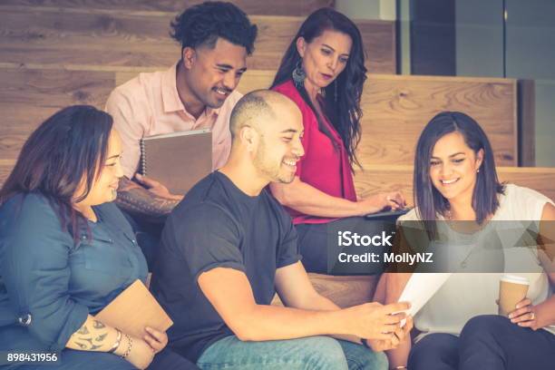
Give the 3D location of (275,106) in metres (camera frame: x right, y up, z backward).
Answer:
(-0.01, 0.18, -3.77)

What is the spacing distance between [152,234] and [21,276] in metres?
1.13

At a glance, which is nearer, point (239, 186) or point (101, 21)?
point (239, 186)

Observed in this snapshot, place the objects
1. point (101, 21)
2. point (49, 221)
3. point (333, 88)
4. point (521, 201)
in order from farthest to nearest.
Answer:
1. point (101, 21)
2. point (333, 88)
3. point (521, 201)
4. point (49, 221)

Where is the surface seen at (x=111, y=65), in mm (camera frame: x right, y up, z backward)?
(-594, 428, -5824)

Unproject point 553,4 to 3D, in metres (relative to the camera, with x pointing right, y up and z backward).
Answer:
(0.94, 0.61, -5.49)

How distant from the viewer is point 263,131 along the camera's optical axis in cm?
373

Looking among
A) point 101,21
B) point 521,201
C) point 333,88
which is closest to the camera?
point 521,201

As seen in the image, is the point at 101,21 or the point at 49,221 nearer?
the point at 49,221

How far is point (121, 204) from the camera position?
13.9 ft

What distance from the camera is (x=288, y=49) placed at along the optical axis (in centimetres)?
480

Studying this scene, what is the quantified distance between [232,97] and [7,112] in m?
0.75

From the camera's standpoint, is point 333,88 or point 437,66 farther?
point 437,66

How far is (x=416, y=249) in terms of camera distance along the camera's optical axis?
415 centimetres

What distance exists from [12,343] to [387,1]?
4.05 metres

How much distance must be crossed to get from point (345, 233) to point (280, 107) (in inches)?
31.7

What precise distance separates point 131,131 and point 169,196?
341 mm

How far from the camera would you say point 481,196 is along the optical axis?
165 inches

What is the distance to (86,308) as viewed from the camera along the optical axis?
3249 mm

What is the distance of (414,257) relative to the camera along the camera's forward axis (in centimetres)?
416

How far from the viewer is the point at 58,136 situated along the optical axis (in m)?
3.34

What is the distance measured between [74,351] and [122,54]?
2.92m

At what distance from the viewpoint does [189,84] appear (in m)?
4.75
